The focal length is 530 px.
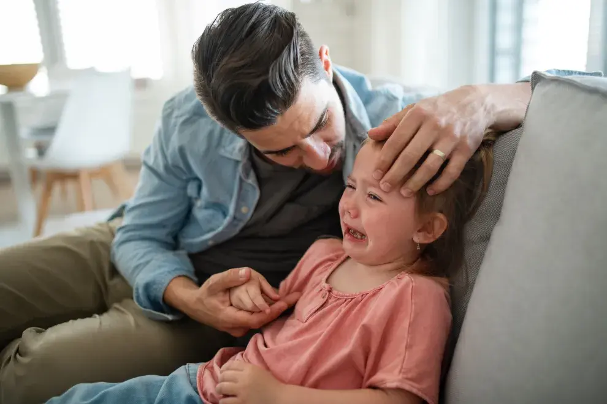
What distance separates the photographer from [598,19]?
1.72 m

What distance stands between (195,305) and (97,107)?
2.30m

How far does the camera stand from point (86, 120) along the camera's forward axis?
3004 mm

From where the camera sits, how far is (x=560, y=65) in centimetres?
209

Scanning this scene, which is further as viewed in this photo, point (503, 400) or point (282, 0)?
point (282, 0)

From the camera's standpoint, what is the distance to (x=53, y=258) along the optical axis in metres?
1.26

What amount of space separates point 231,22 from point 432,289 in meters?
0.56

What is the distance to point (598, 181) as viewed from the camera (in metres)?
0.59

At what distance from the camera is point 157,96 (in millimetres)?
4531

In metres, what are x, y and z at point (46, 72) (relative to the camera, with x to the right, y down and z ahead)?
(-2.17, -1.09, 4.48)

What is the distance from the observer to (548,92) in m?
0.72

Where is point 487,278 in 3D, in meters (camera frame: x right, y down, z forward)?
(0.25, 0.11, 0.73)

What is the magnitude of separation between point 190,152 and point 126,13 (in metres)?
3.72

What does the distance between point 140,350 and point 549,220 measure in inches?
32.9

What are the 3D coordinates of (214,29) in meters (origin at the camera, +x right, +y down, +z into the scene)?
(-0.15, -0.30, 0.93)

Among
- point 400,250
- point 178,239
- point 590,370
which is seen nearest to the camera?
point 590,370

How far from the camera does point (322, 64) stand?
3.42 feet

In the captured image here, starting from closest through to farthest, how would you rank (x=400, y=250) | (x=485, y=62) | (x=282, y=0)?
1. (x=400, y=250)
2. (x=485, y=62)
3. (x=282, y=0)

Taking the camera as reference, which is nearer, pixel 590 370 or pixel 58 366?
pixel 590 370

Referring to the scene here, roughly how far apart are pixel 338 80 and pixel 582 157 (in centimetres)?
65

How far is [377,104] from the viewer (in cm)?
124

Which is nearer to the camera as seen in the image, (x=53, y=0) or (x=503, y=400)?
(x=503, y=400)

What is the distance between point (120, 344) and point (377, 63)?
2.79 meters
